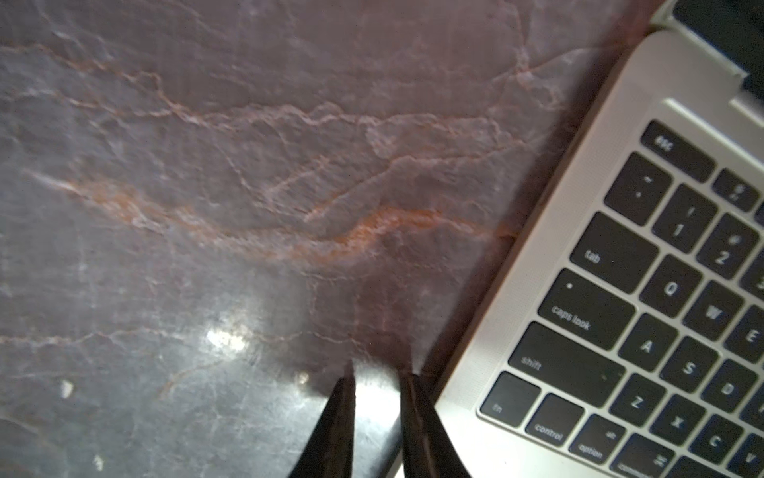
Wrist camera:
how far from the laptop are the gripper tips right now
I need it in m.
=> 0.081
